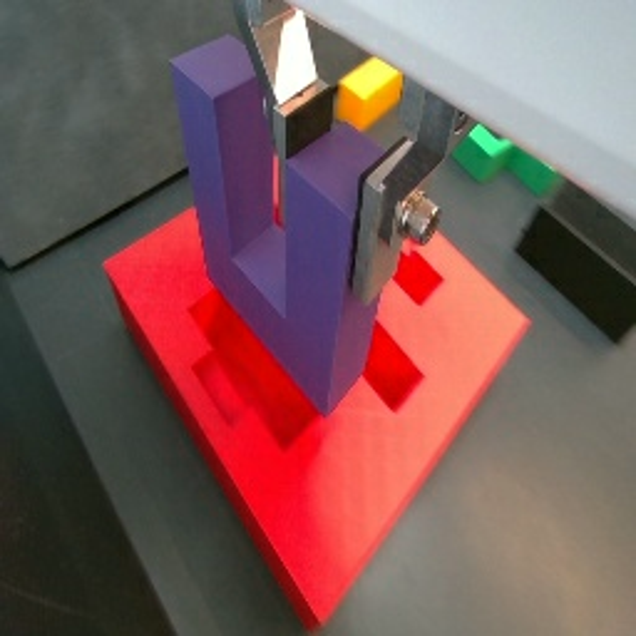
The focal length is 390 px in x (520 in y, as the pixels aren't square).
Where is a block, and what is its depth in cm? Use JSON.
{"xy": [371, 90], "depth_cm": 46.1}
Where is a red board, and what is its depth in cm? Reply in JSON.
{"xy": [319, 495], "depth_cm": 22.3}
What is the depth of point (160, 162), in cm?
39.0
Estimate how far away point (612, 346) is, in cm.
37.3
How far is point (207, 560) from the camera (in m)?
0.249
